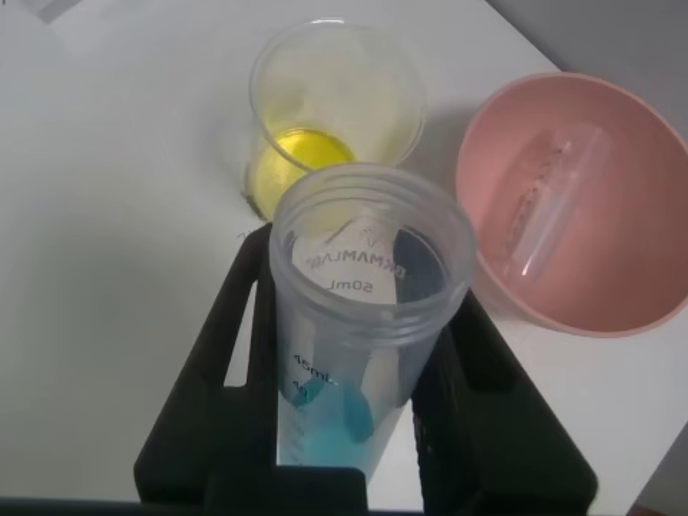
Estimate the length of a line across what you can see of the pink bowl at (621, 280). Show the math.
Real span ≈ 14.9 cm
Opposite edges: (559, 74), (610, 335)
Apparent span = √((610 − 559)² + (335 − 74)²) = 266 px
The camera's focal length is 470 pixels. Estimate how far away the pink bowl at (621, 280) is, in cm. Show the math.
Depth = focal length × real span / apparent span = 470 × 14.9 / 266 = 26.3 cm
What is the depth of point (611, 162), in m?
0.289
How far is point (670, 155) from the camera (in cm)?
26.6
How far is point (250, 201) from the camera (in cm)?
30.0
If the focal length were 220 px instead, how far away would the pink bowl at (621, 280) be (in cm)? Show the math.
Depth = focal length × real span / apparent span = 220 × 14.9 / 266 = 12.3 cm
